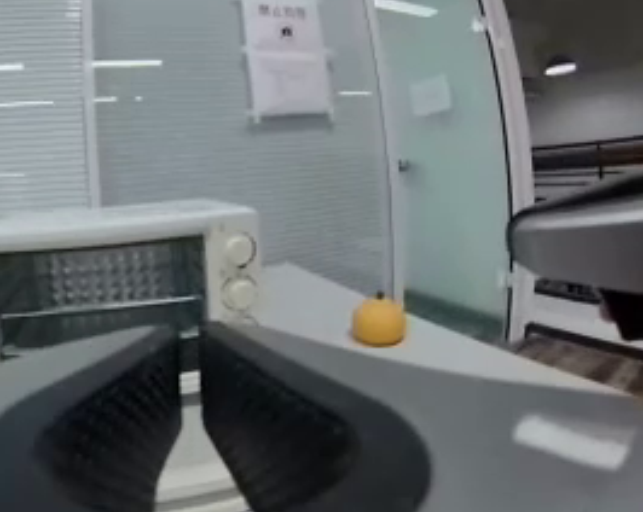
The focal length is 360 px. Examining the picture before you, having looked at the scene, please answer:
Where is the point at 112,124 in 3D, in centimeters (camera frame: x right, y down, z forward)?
(-58.6, -36.6, 87.5)

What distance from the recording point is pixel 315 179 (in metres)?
1.284

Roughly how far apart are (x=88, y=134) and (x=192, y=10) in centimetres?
53.8

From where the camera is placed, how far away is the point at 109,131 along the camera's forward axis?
87.7 cm

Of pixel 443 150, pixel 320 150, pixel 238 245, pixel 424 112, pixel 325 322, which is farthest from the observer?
pixel 443 150

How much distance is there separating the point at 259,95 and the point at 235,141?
17.8 centimetres

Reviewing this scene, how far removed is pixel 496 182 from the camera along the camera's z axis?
1966mm

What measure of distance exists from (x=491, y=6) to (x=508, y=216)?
1.097 m

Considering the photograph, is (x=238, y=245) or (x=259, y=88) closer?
(x=238, y=245)

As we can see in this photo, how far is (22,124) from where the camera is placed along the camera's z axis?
72.8cm

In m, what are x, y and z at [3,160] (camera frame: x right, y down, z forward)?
(-0.860, -0.223, 0.720)

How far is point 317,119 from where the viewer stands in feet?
4.095

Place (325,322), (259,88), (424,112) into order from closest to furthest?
(325,322)
(259,88)
(424,112)

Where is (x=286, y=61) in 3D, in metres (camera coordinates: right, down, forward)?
(-0.084, -0.650, 1.134)

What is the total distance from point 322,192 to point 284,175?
164 millimetres

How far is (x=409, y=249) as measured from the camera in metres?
2.329

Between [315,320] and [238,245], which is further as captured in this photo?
[315,320]

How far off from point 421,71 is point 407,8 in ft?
1.177

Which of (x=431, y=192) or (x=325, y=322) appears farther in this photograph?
(x=431, y=192)

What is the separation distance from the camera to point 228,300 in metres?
0.513

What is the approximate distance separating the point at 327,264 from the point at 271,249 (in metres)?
0.231

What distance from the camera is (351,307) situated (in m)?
0.863

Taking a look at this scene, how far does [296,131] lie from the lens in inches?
47.63
